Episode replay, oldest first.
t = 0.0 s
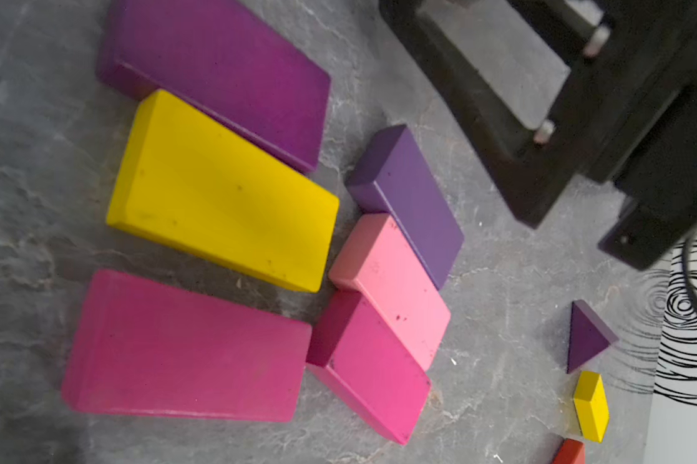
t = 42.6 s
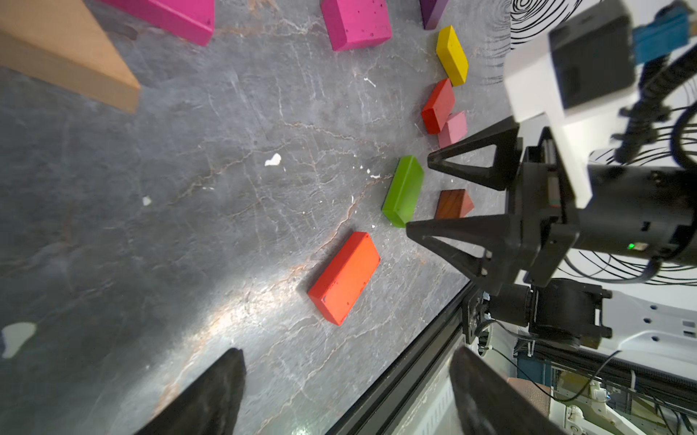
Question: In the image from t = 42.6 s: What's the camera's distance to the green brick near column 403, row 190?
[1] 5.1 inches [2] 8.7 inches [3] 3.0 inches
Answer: 2

